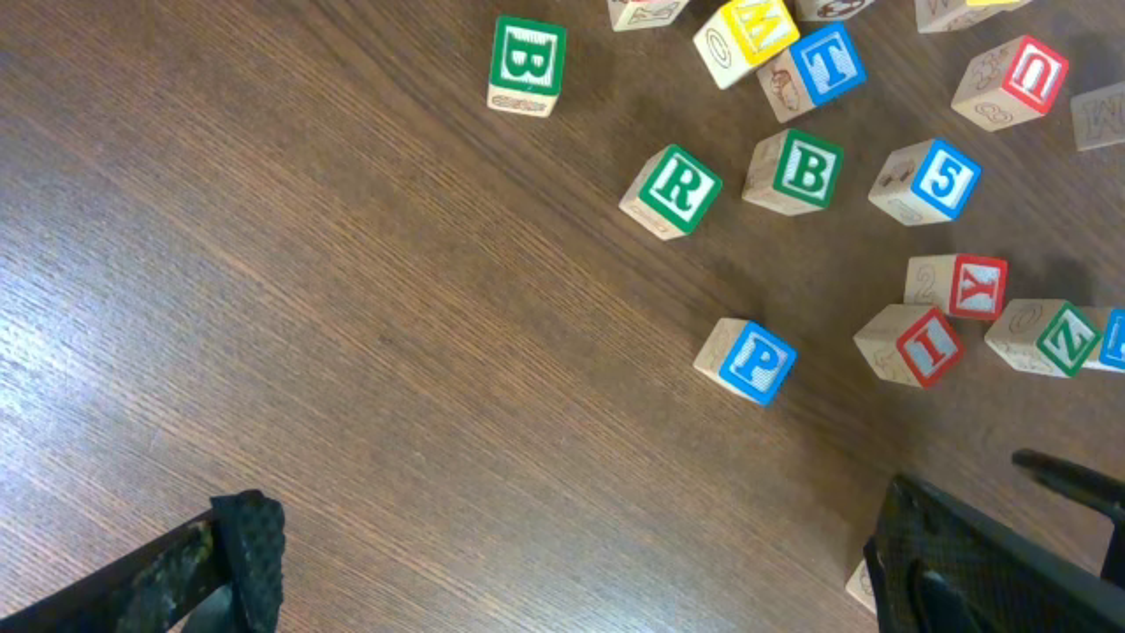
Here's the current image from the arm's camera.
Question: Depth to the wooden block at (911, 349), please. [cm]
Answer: 27.8 centimeters.

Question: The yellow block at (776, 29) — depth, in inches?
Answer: 10.1 inches.

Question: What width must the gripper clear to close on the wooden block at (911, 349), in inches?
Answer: 1.6 inches.

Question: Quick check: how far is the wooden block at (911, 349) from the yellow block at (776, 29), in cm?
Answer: 16.5 centimeters.

